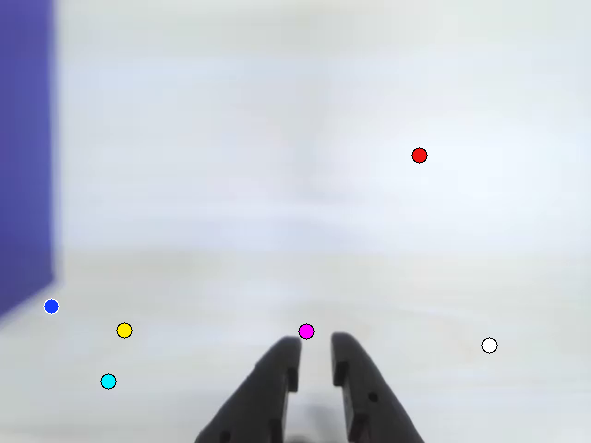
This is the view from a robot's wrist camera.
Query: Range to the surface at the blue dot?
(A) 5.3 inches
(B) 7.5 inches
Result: (B) 7.5 inches
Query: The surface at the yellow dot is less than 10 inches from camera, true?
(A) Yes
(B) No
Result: (A) Yes
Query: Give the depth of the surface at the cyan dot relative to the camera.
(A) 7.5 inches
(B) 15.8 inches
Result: (A) 7.5 inches
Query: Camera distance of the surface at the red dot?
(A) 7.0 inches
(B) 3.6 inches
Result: (A) 7.0 inches
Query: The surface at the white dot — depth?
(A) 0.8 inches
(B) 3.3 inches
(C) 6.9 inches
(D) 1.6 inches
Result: (C) 6.9 inches
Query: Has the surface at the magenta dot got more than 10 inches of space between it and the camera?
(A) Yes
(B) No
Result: (B) No
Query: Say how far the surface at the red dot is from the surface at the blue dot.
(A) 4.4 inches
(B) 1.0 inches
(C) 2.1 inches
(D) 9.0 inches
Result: (D) 9.0 inches
